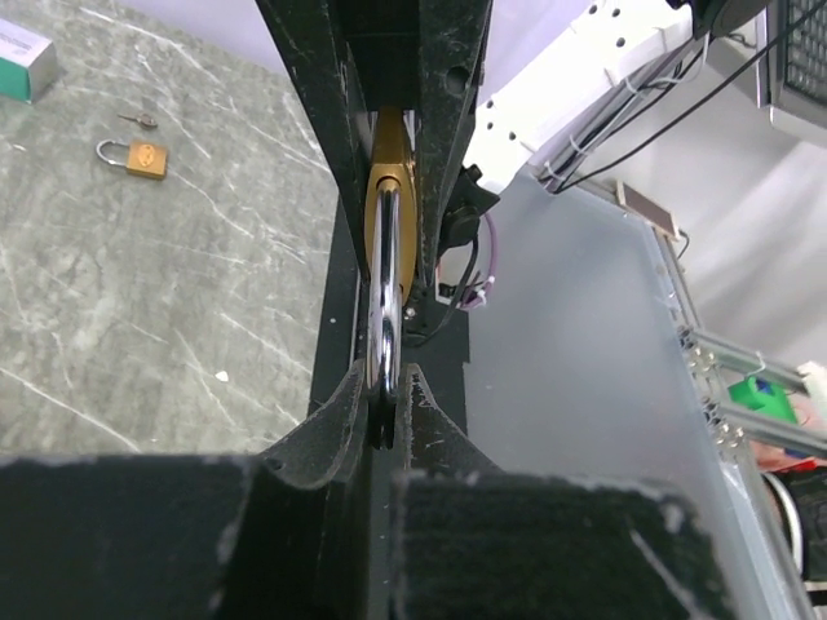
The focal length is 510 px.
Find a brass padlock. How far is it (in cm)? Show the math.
Location: (145, 158)
Edge pixels: (96, 148), (165, 163)
Size in pixels = sqrt((165 - 96)^2 + (163 - 148)^2) = 71 px
Physical size ≈ 6.1 cm
Distance from the camera = focal length * physical size / size in pixels = 510 * 6.1 / 71 = 43.8 cm
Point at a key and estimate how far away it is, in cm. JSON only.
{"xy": [142, 119], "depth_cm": 49.4}
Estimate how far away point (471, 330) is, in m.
0.552
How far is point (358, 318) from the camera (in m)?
0.498
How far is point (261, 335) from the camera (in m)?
0.437
